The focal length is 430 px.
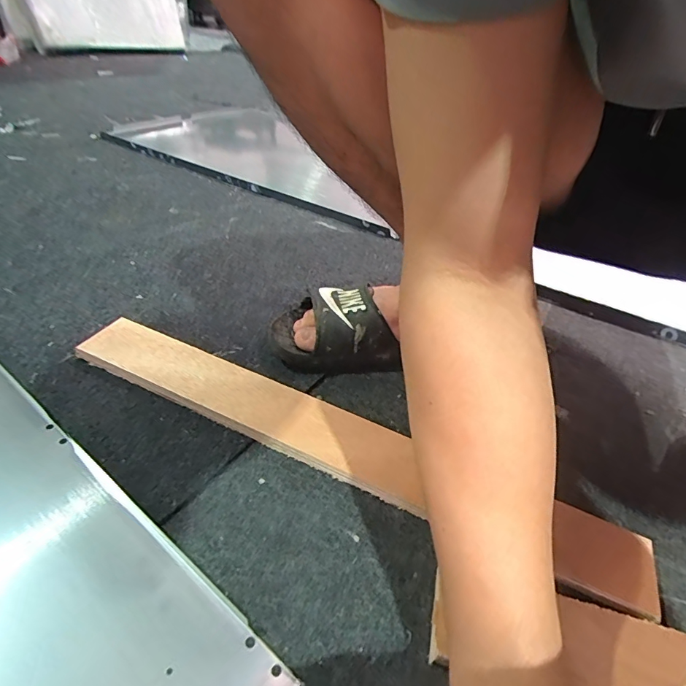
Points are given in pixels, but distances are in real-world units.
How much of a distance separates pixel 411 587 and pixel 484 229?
25.2 cm

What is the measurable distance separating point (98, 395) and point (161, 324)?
0.377ft

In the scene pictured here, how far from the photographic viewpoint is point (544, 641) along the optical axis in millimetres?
217

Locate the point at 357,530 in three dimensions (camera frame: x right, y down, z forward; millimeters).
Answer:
(12, 147, 339)

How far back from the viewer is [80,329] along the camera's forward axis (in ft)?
1.536

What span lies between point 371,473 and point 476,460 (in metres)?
0.141

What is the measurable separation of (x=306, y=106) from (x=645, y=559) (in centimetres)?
42.5

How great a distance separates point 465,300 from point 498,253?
0.031m

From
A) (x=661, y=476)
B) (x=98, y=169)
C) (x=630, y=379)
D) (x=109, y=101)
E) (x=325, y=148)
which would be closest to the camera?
(x=325, y=148)

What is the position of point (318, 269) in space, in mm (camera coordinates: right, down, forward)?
(-36, -107, 630)

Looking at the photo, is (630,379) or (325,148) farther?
(630,379)

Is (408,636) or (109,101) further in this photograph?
(109,101)

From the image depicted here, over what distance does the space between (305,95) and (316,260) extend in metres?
0.352

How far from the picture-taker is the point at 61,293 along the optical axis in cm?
51.0

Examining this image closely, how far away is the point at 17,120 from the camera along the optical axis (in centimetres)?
92.4

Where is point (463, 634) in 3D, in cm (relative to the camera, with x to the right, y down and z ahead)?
(6.4, 15.5, 22.9)

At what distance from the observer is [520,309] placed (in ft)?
0.838

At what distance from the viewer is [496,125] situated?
19.8cm

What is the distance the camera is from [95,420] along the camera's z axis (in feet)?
1.253

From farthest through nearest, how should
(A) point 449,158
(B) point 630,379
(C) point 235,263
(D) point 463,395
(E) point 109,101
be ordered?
(E) point 109,101
(C) point 235,263
(B) point 630,379
(D) point 463,395
(A) point 449,158

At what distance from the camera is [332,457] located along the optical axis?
1.215 ft

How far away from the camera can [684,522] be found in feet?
1.228
